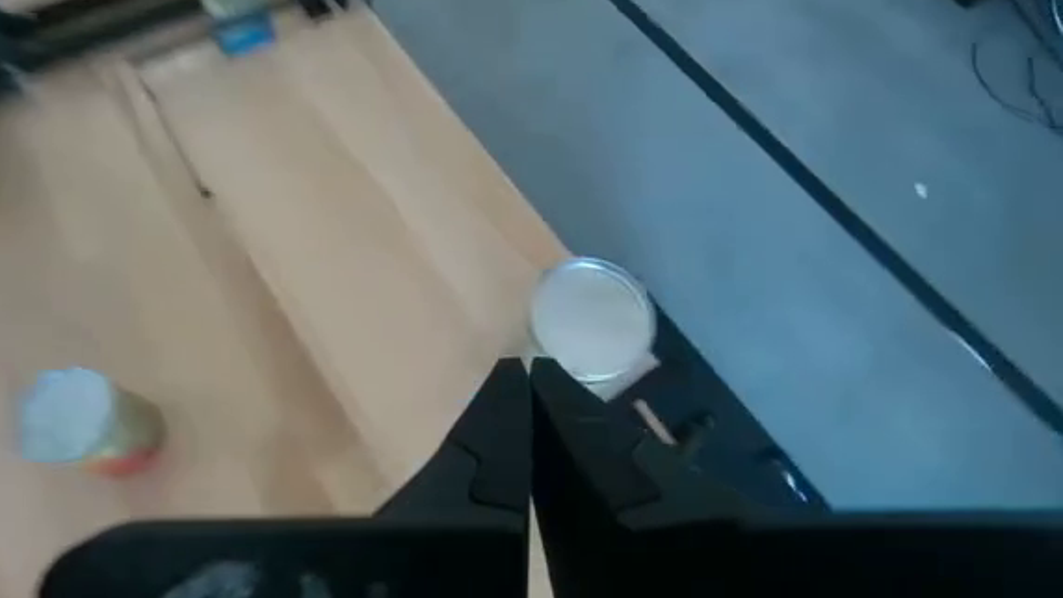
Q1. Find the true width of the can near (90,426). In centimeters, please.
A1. approx. 6.6 centimeters

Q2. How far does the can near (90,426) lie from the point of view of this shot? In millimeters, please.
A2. approx. 418 millimeters

